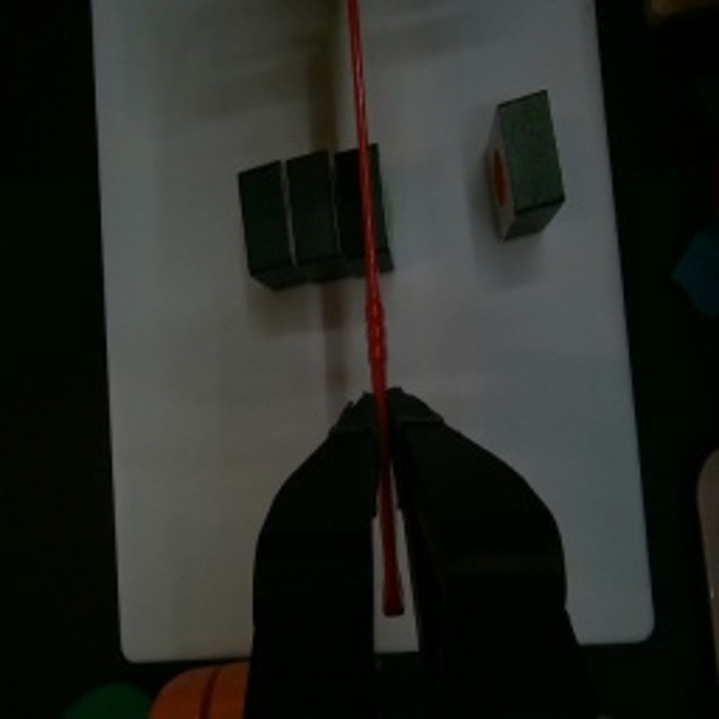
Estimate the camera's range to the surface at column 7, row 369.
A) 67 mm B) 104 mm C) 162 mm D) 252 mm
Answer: D
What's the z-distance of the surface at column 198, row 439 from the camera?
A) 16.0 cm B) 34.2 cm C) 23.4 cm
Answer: C
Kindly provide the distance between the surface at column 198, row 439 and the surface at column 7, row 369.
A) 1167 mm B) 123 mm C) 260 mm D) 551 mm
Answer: B
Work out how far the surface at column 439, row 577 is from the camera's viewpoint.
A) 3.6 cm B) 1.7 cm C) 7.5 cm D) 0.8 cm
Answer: C
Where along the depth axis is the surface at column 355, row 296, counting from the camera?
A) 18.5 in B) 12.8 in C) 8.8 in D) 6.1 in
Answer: C
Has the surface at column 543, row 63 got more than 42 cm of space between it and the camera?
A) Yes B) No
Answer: B
